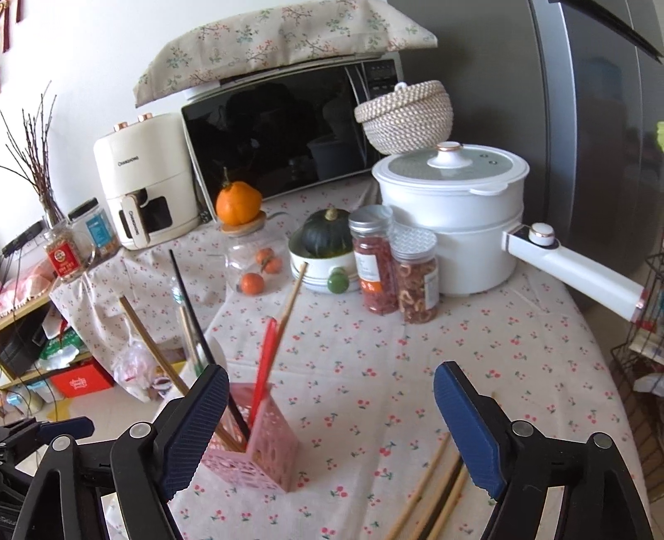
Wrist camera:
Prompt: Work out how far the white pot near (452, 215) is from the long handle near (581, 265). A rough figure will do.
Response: 173 millimetres

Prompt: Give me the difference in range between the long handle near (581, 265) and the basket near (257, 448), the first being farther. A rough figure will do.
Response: 57 millimetres

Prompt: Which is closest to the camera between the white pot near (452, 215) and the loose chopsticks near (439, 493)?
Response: the loose chopsticks

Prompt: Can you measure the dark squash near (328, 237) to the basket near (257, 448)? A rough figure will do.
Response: 333 millimetres

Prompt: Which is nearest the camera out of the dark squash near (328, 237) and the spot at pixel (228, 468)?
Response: the spot at pixel (228, 468)

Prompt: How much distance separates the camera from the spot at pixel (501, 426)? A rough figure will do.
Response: 72 millimetres

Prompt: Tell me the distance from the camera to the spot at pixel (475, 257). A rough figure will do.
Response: 377 millimetres

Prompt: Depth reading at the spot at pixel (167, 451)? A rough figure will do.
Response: 66 millimetres

